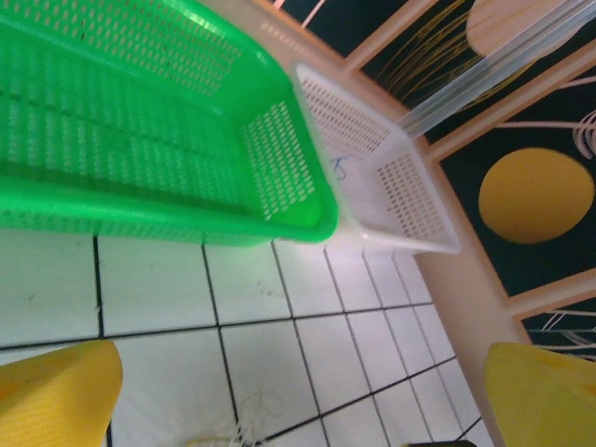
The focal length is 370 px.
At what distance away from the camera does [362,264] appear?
567 millimetres

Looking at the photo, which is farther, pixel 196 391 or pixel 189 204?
pixel 189 204

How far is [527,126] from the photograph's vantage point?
27.03 inches

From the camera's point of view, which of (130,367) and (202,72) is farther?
(202,72)

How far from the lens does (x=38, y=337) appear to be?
230 millimetres

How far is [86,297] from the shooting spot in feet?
0.85

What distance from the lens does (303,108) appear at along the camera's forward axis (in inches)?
16.78

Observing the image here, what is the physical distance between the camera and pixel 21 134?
279mm

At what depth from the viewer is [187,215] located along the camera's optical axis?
233 mm

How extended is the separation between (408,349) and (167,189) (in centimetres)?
41.2

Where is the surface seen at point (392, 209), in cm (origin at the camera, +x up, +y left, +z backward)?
(2.9, -18.1, -69.2)

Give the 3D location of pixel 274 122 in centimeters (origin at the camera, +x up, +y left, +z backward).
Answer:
(12.4, 2.6, -44.2)

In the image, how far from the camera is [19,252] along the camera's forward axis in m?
0.24

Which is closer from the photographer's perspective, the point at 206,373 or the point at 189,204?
the point at 206,373

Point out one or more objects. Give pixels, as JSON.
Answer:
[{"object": "cables", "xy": [239, 440]}]

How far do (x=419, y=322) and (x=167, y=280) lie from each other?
44.9 cm

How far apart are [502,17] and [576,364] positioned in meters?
0.74

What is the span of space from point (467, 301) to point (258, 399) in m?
0.54
